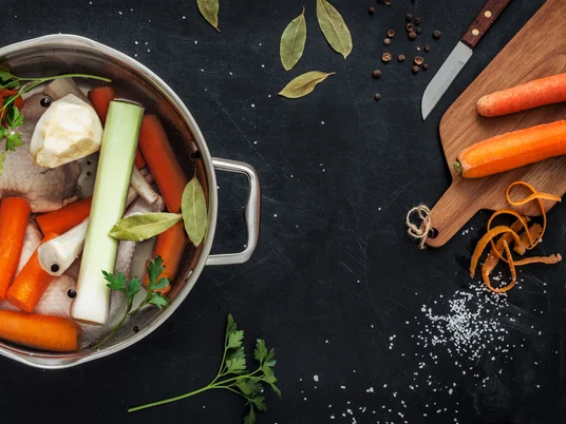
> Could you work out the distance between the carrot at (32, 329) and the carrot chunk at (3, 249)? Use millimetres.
Roughly 65 millimetres in a straight line.
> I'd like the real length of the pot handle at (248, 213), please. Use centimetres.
7.7 centimetres or so.
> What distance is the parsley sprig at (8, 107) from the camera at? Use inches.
The parsley sprig at (8, 107) sits about 29.2 inches away.
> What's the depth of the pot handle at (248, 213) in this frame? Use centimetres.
I'd say 77.6 centimetres.
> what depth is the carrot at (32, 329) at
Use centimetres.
77.3 centimetres.
